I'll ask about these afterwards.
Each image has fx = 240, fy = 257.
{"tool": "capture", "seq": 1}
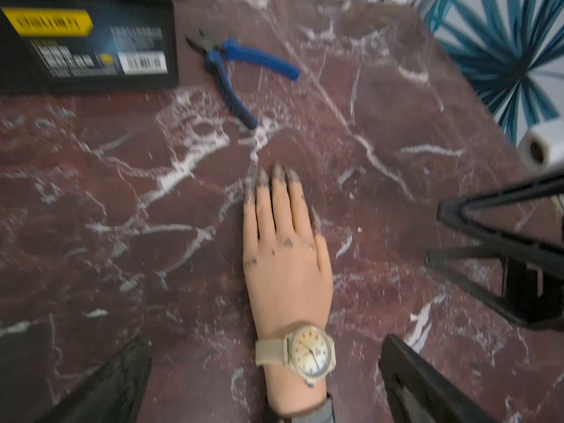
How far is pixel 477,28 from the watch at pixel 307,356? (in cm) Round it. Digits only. 67
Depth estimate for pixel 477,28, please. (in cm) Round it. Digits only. 51
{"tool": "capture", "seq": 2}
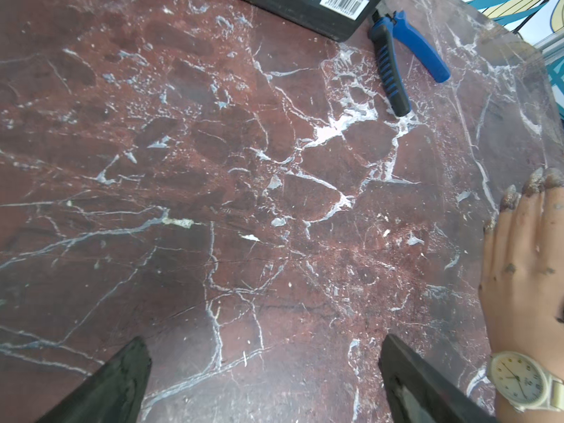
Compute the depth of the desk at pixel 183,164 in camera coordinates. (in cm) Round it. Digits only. 17
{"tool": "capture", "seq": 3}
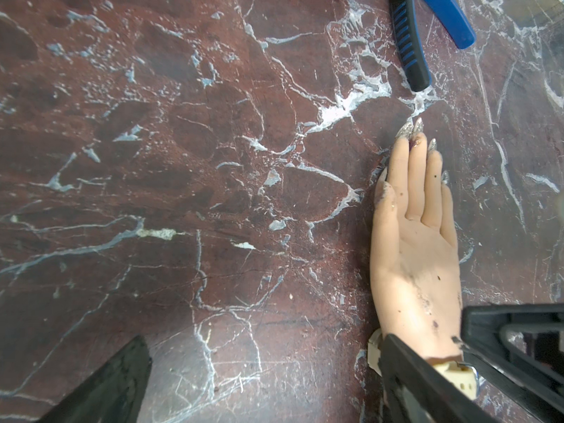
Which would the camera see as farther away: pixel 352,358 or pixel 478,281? pixel 478,281
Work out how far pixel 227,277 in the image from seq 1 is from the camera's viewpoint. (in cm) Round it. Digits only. 22
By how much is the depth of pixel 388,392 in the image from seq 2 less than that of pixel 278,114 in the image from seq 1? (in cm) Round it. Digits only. 22
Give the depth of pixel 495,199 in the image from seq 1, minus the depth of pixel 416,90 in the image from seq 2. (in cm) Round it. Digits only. -16
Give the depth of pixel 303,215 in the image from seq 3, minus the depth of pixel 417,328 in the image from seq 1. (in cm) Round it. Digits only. -8
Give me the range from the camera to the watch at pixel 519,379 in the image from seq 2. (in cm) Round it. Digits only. 19
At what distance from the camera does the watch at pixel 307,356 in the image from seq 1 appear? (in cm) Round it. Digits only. 17
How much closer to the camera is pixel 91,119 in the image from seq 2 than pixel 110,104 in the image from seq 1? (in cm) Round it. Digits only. 9
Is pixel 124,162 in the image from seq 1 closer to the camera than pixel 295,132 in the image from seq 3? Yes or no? No.
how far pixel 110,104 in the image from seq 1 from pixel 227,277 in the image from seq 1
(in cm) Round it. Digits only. 22
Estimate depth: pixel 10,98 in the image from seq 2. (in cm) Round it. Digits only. 13
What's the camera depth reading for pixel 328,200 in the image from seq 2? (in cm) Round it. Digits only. 22
